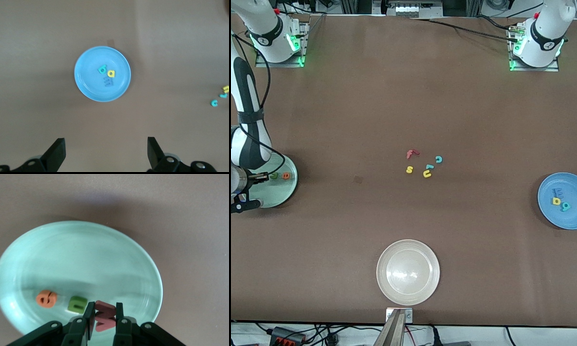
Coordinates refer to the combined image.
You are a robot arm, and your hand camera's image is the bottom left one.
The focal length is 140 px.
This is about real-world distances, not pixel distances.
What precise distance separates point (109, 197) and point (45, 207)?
7.1cm

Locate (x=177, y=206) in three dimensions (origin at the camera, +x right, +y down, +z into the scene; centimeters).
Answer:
(6.9, -6.0, 15.2)

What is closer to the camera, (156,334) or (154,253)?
(156,334)

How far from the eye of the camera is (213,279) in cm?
19.3

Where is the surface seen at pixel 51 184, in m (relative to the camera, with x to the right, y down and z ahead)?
(-0.066, -0.078, 0.140)

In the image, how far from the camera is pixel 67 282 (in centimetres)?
18.3

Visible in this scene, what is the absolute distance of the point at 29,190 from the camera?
142mm

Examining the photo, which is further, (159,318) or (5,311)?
(159,318)

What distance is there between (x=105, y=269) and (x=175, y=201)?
113 mm

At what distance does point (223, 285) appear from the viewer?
0.649 feet

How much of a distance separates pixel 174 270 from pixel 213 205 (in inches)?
3.43

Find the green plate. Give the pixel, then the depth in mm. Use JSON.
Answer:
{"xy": [89, 256], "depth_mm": 169}

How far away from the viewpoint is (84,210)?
5.96 inches

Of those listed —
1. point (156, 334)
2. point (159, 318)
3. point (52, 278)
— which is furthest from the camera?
point (159, 318)

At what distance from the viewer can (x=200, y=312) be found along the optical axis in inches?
8.56

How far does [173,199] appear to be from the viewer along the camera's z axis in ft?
0.491

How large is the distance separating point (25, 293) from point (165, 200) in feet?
0.682

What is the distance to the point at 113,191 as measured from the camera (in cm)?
14.5
